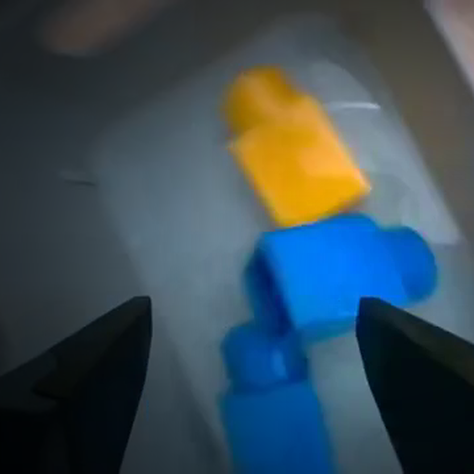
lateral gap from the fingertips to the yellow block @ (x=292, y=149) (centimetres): right: 1.5
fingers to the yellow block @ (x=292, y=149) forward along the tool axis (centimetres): 4.2
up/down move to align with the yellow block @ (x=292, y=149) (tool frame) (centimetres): up: 3.5
